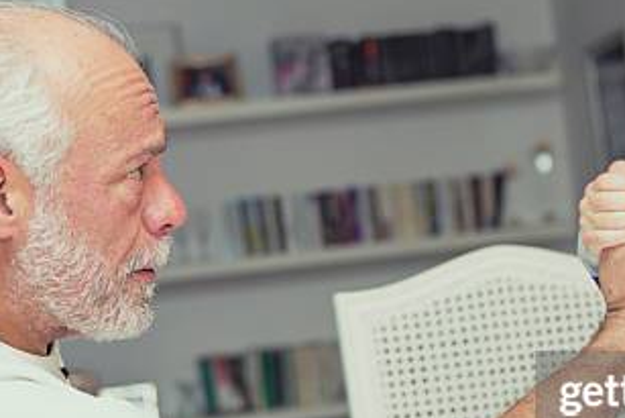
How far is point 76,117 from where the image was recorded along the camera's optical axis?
1215 millimetres

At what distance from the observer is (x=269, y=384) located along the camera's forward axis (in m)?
5.13

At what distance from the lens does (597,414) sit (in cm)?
111

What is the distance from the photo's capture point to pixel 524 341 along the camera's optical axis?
1.81 m

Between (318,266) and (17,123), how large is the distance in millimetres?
4083

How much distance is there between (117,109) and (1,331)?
0.22m

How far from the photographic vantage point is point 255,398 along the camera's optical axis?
512 centimetres

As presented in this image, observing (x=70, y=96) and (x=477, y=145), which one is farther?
(x=477, y=145)

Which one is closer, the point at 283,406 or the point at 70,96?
the point at 70,96

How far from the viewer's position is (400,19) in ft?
17.5

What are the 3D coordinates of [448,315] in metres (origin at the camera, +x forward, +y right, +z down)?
(1.82, 0.17, 0.13)

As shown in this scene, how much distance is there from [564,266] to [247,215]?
3.33 meters

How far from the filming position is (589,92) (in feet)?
15.7

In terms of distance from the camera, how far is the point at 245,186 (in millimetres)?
5276

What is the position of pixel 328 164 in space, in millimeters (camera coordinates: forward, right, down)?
(5304, 59, -160)

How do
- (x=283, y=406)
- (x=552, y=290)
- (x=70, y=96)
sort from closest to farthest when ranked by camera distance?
(x=70, y=96), (x=552, y=290), (x=283, y=406)

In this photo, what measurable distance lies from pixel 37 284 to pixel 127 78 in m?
0.19

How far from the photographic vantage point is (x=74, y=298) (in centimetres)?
126

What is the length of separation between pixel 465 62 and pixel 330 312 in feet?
3.34

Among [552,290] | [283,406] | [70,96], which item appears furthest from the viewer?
[283,406]

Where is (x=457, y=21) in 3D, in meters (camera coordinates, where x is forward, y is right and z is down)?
(5.36, 0.53, -0.68)

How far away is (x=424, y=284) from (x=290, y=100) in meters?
3.29

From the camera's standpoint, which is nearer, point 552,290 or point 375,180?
point 552,290
